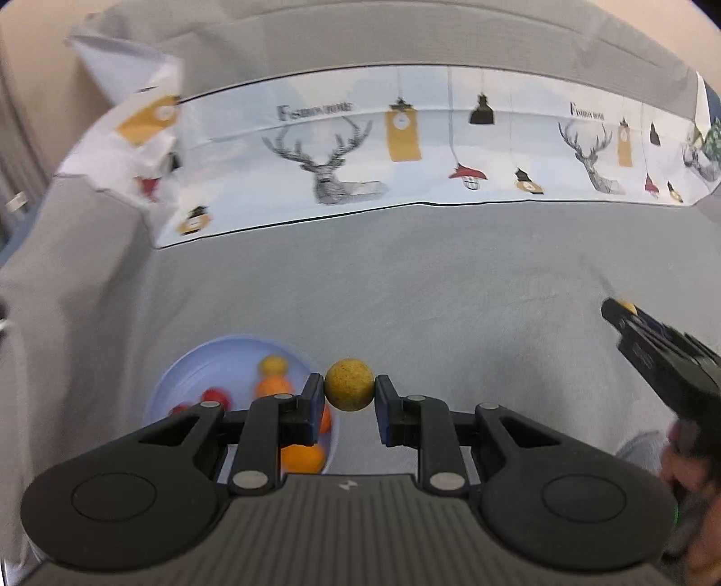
From where this photo was taken, how far away is the point at (481, 423)?
Options: 0.393 metres | 0.834 metres | 0.087 metres | 0.185 metres
=> 0.087 metres
The point at (440, 471) — depth?
Options: 0.043 metres | 0.063 metres
=> 0.063 metres
I'm wondering how far the point at (616, 143) is from the point at (440, 471).
Options: 1.647 metres | 2.955 metres | 0.918 metres | 5.301 metres
=> 0.918 metres
what depth is the point at (621, 182) at
Options: 1.608 metres | 0.973 metres | 0.589 metres
=> 0.589 metres
Tell me the distance from the viewpoint to the point at (580, 71).
Options: 0.217 metres | 0.100 metres | 0.471 metres
=> 0.471 metres
For this image, determine the depth of the point at (616, 143).
Options: 0.800 metres | 0.567 metres | 1.129 metres
=> 0.567 metres
What's the camera depth reading for the point at (482, 298)?
Options: 0.222 metres | 0.405 metres
=> 0.405 metres
Depth to the point at (130, 215), please.
Options: 0.378 metres | 0.230 metres
=> 0.378 metres
